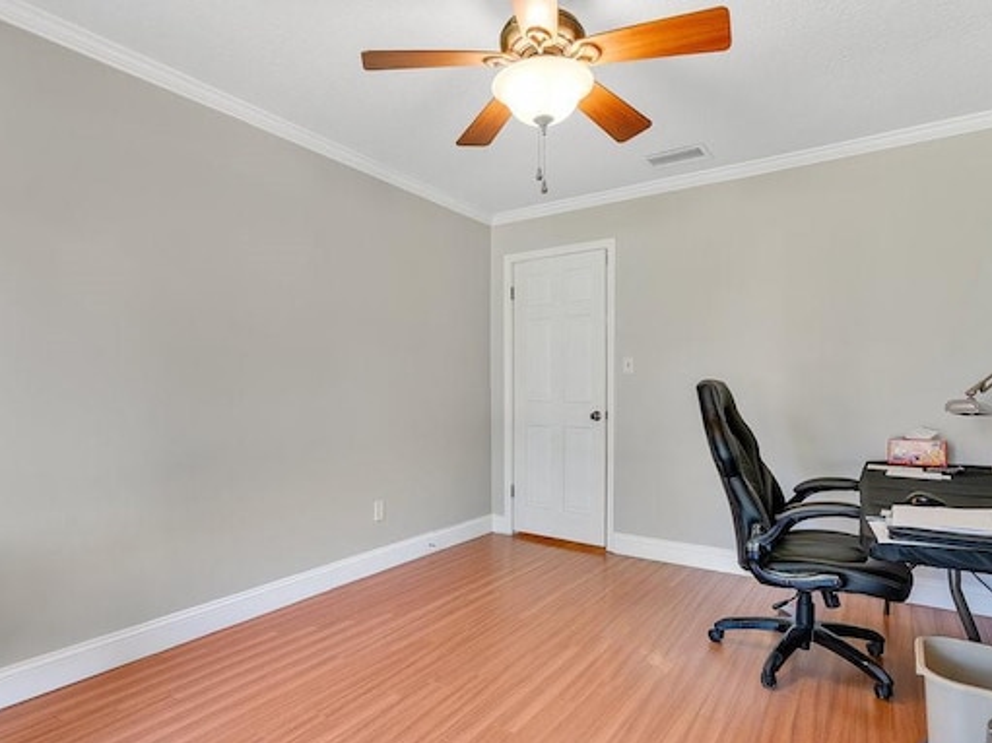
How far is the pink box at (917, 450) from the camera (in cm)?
279.3
